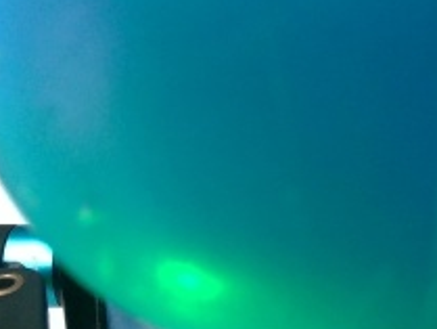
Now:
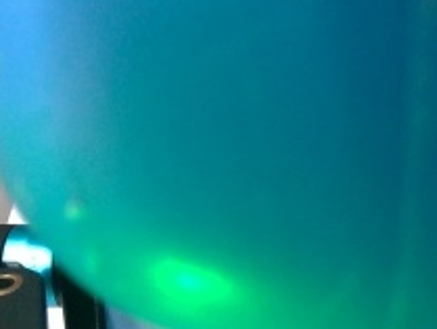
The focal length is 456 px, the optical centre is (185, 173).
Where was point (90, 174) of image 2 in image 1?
moved
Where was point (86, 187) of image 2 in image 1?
moved
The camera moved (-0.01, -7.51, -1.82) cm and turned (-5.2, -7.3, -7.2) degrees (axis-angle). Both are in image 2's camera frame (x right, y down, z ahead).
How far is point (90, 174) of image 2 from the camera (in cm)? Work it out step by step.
In image 1: it moved, so can't triangulate
Depth by eye: about 5.5 cm
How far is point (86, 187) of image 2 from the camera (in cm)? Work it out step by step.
In image 1: it moved, so can't triangulate
Depth by eye: about 5.6 cm
